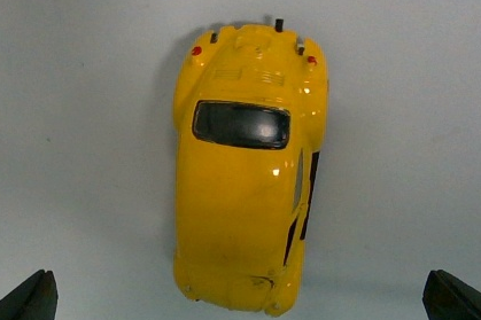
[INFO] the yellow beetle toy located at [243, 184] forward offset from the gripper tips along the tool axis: 1 in.
